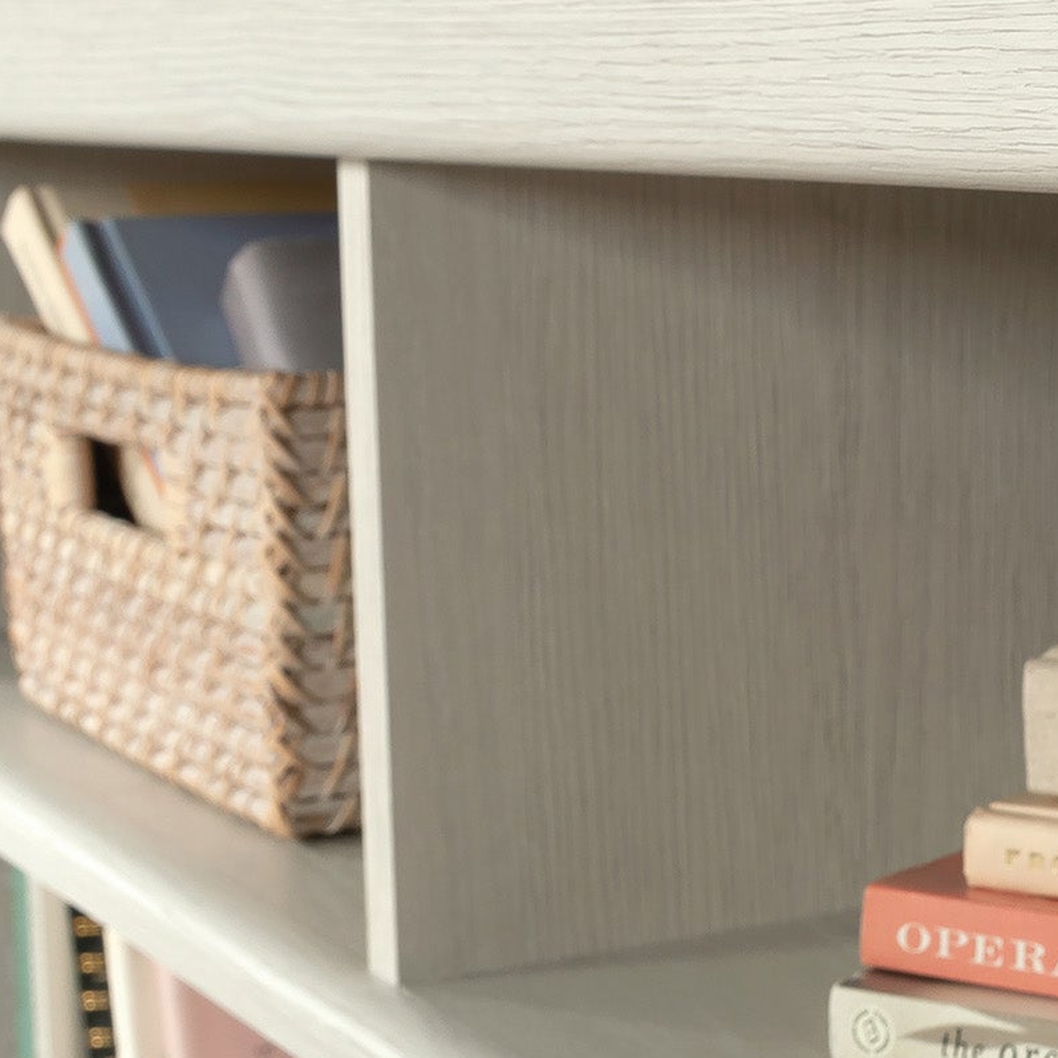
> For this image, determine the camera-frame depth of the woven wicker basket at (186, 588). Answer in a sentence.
In camera coordinates, the woven wicker basket at (186, 588) has a depth of 1.049 m.
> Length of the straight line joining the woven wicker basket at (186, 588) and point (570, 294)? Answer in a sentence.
Going straight from the woven wicker basket at (186, 588) to point (570, 294) covers 0.225 m.
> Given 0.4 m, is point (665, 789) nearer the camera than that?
no
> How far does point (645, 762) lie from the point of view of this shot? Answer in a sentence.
The distance from the camera to point (645, 762) is 0.891 m.
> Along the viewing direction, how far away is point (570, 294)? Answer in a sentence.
From where the picture was taken, point (570, 294) is about 0.877 m away.
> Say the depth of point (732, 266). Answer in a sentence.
The range from the camera to point (732, 266) is 0.896 m.
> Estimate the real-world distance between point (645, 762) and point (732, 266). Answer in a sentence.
The 3D distance between point (645, 762) and point (732, 266) comes to 0.117 m.
